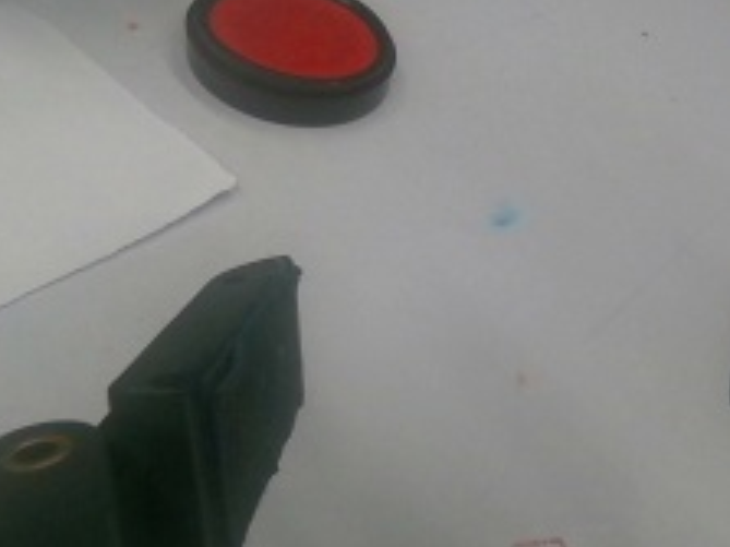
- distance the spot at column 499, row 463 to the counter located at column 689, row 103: 20.2 centimetres
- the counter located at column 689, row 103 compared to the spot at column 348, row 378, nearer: The spot at column 348, row 378
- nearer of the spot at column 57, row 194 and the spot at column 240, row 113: The spot at column 57, row 194
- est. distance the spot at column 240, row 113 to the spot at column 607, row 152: 13.1 centimetres
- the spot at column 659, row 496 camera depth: 16.8 centimetres
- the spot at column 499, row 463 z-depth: 16.8 centimetres
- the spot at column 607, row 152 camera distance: 25.7 centimetres
